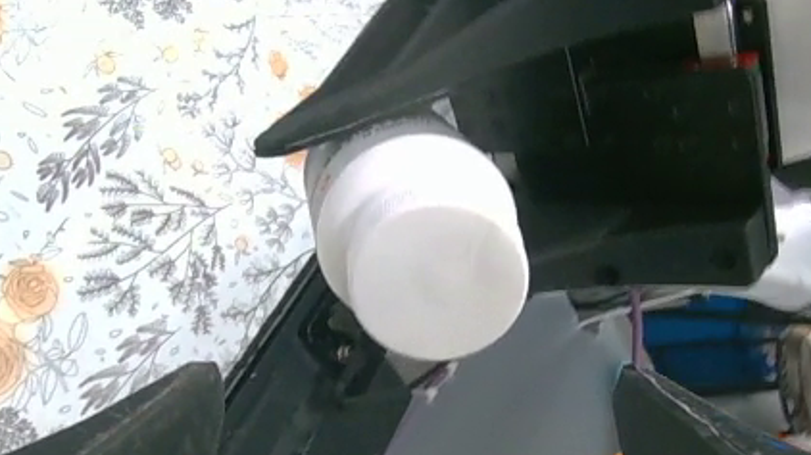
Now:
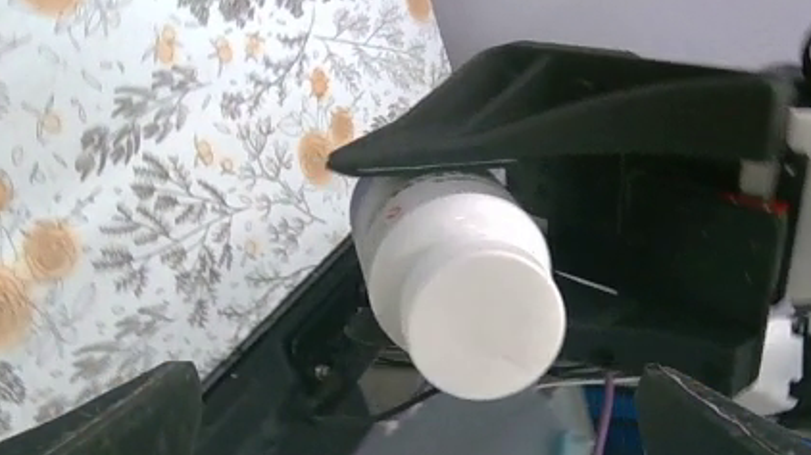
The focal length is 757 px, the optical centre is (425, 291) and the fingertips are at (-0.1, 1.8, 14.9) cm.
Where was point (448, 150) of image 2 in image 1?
[373, 100]
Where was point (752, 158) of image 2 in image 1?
[702, 9]
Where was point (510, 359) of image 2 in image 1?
[471, 308]
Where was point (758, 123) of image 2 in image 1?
out of view
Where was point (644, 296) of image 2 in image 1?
[633, 200]
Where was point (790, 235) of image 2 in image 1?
[768, 85]
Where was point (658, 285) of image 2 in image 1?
[643, 183]
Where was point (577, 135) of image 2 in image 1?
[503, 44]
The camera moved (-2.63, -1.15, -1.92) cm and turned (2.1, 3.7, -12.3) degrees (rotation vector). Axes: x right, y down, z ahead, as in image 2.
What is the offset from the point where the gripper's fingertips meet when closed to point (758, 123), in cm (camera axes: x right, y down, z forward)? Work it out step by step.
Match in image 1: out of view, so can't triangulate
Estimated depth: about 19.2 cm
Right of the camera = (x - centre x) * depth / focal length = (758 - 425) * 19.2 / 757 = 8.4 cm
Down from the camera = (y - centre y) * depth / focal length = (123 - 291) * 19.2 / 757 = -4.3 cm
From the fingertips = (right, down, depth) - fingertips = (8.4, -4.3, 19.2) - (-0.1, 1.8, 14.9) = (8.5, -6.1, 4.3) cm
Between the fingers? no
